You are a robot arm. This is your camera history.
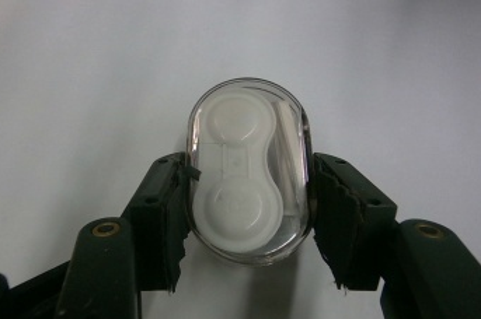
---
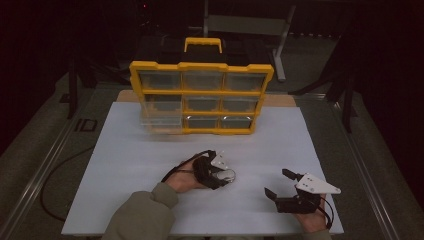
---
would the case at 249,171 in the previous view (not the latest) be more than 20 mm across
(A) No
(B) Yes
B
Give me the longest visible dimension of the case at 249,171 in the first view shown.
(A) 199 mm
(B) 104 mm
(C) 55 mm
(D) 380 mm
C
